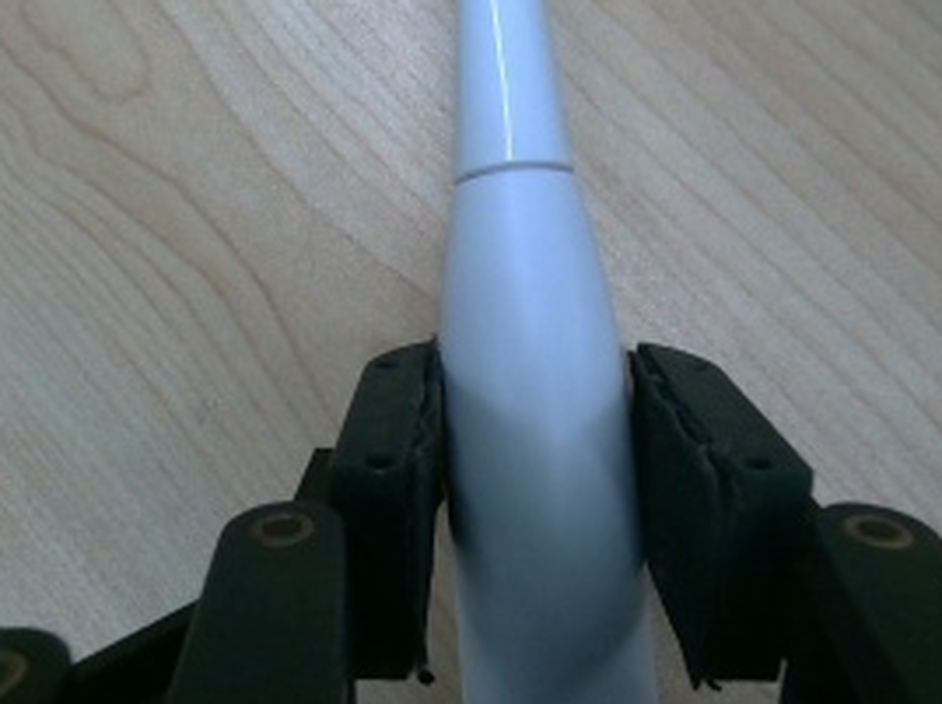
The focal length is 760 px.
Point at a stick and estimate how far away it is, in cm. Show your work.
Position in the image: (513, 148)
Endpoints: (446, 365), (621, 352)
Size in pixels = √((621 − 446)² + (365 − 352)²) = 175 px
True size ≈ 2.0 cm
Depth = focal length × true size / size in pixels = 760 × 2.0 / 175 = 8.7 cm
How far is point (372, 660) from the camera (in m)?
0.076
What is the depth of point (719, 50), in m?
0.112
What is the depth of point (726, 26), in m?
0.112
